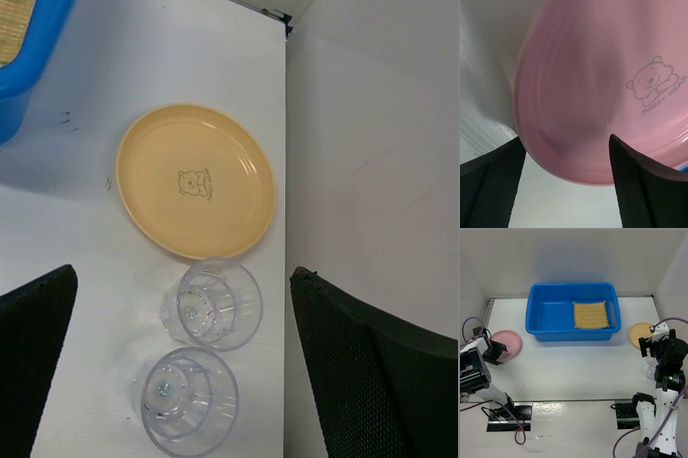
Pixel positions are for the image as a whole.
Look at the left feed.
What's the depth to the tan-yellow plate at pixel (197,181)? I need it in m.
0.459 metres.

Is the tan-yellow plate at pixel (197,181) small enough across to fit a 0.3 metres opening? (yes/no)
Yes.

